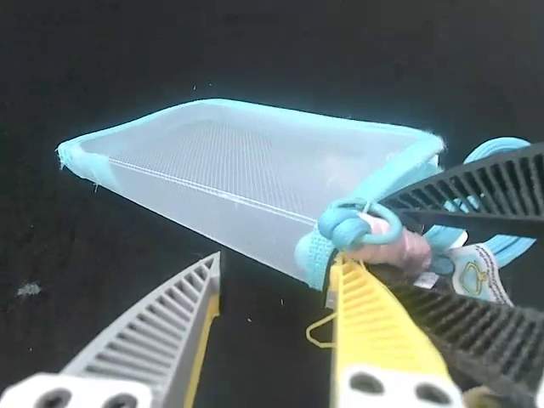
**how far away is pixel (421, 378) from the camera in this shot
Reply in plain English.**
I'd say 68 millimetres.

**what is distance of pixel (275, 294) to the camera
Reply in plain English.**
Depth: 296 millimetres.

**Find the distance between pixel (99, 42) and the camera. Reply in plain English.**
The camera is 354 millimetres from pixel (99, 42).

